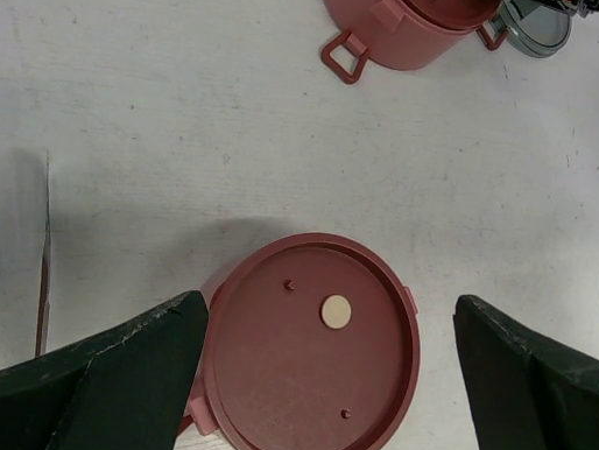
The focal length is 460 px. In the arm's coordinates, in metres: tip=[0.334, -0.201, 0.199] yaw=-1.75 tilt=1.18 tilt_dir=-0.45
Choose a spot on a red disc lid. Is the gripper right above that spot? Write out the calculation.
Red disc lid: at (312, 352)
Spot straight below the gripper: (221, 322)
Error right in the picture: about 0.060 m
Error up in the picture: about -0.017 m
Picture right, in the arm's axes = (cos(yaw), sin(yaw)) = (cos(-1.75), sin(-1.75)) = (-0.178, -0.984)
Picture up, in the arm's axes = (-sin(yaw), cos(yaw)) = (0.984, -0.178)
Move = error right * picture right + error up * picture up = 0.060 * (-0.178, -0.984) + (-0.017) * (0.984, -0.178) = (-0.027, -0.056) m
New position = tip + move = (0.334, -0.201) + (-0.027, -0.056) = (0.307, -0.257) m
Distance to move = sqrt((-0.027)^2 + (-0.056)^2) = 0.062 m
Lined up (within 0.02 m)? 0.062 >= 0.02, so no
